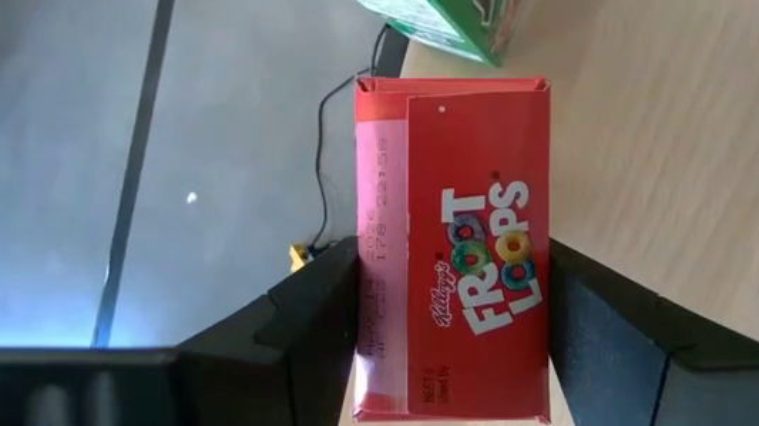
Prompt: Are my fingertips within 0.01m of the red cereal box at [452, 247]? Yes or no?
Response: no

